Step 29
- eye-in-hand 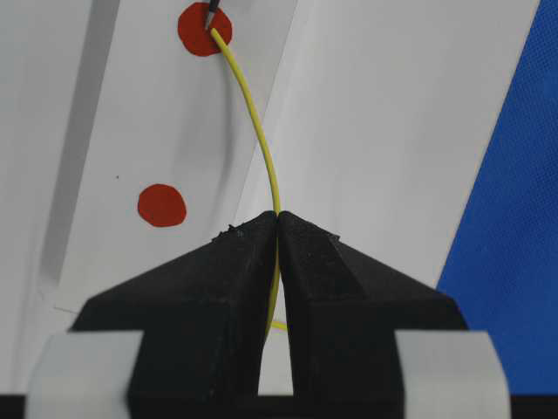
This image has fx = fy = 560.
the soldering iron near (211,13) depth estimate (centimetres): 17.1
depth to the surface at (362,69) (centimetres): 20.4
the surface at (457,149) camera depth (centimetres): 21.5
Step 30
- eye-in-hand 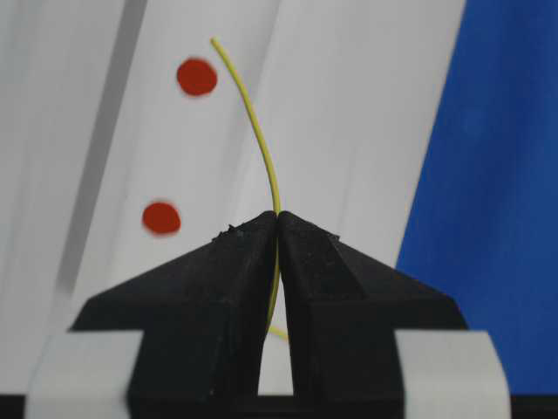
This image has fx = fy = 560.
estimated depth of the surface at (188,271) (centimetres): 9.3
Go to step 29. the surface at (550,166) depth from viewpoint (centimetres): 22.3
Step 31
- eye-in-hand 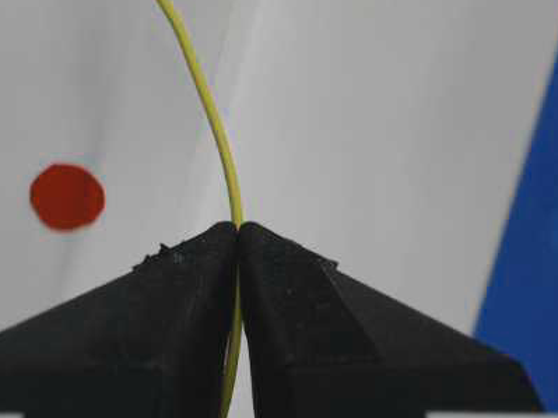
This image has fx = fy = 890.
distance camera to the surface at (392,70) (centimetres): 23.2
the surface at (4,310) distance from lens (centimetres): 20.5
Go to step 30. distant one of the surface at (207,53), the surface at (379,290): surface at (207,53)
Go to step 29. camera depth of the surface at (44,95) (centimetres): 19.6
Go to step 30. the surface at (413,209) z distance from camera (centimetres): 27.5
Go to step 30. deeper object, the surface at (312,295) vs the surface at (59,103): surface at (59,103)
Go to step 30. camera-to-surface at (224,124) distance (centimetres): 23.8
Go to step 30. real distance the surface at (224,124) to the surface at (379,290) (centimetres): 16.5
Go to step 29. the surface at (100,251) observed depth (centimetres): 19.4
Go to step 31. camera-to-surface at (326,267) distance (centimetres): 12.4
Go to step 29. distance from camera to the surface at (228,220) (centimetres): 19.3
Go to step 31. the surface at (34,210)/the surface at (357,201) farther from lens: surface at (357,201)
